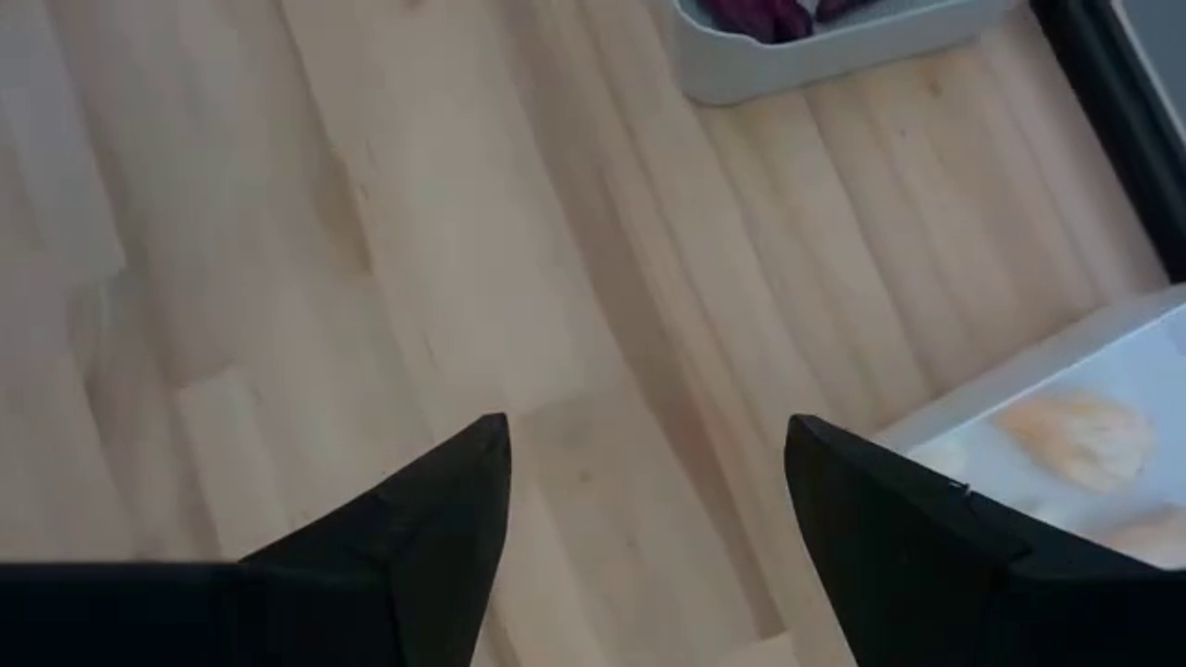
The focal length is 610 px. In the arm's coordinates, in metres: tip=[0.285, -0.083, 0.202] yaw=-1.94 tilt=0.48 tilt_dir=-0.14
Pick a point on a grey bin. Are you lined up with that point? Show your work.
Grey bin: at (731, 67)
Spot straight below the gripper: (666, 417)
Gap right in the picture: about 0.032 m
Gap up in the picture: about 0.164 m
Picture right, in the arm's axes = (cos(yaw), sin(yaw)) = (cos(-1.94), sin(-1.94)) = (-0.361, -0.933)
Picture up, in the arm's axes = (-sin(yaw), cos(yaw)) = (0.933, -0.361)
Move = gap right * picture right + gap up * picture up = 0.032 * (-0.361, -0.933) + 0.164 * (0.933, -0.361) = (0.141, -0.089) m
New position = tip + move = (0.285, -0.083) + (0.141, -0.089) = (0.426, -0.172) m
Length of the move = sqrt(0.141^2 + (-0.089)^2) = 0.167 m
Lined up (within 0.02 m)? 0.167 >= 0.02, so no
